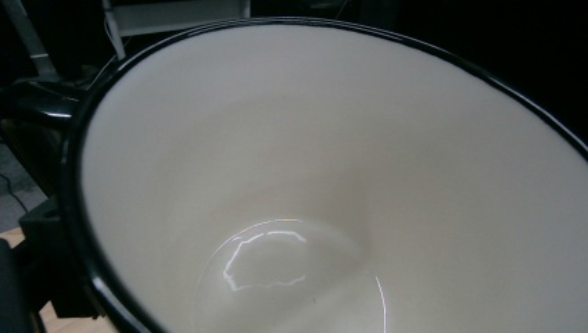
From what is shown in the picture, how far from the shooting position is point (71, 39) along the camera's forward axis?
5.103ft

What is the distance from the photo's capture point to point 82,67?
1661mm

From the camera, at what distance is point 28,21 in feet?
4.79

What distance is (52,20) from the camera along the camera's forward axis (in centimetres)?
146.3

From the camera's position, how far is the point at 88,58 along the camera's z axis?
5.495 feet
